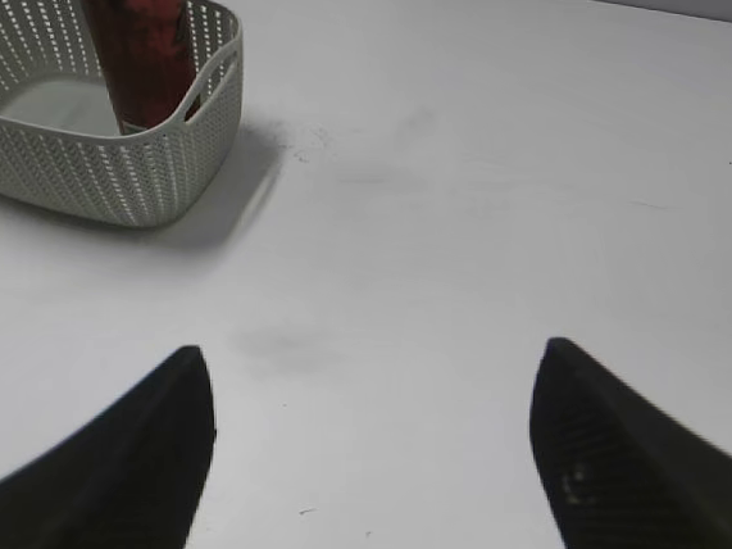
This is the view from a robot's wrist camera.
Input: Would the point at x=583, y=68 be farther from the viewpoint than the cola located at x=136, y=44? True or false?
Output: true
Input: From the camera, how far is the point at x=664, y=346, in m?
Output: approximately 0.371 m
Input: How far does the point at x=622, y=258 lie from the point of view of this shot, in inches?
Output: approximately 16.2 in
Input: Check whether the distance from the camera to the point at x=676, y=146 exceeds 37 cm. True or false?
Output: true
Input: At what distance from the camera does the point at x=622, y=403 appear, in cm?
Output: approximately 9.5 cm
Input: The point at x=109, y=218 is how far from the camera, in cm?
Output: approximately 39.7 cm
